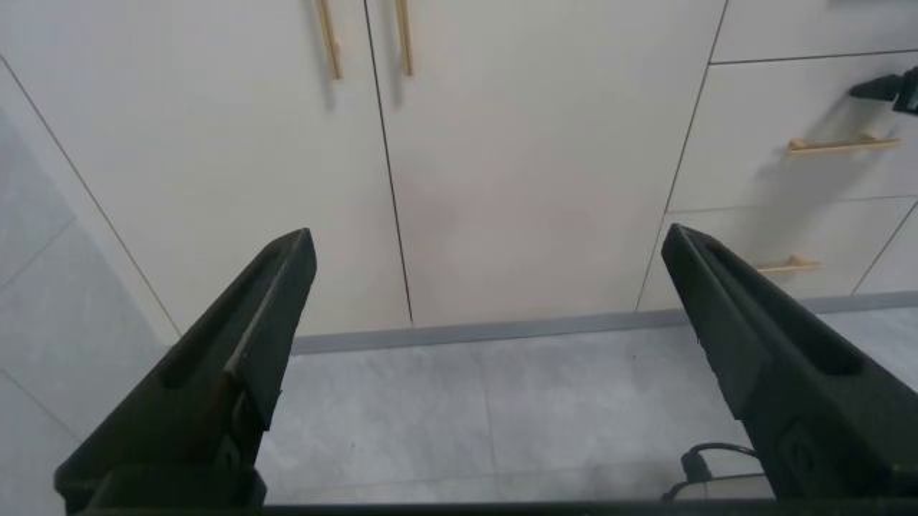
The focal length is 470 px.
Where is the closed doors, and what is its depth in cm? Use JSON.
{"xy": [544, 158], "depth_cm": 64.2}
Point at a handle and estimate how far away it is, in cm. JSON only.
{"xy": [842, 145], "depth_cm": 66.7}
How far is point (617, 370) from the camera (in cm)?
89.6
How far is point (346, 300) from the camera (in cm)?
79.3
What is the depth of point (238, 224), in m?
0.668
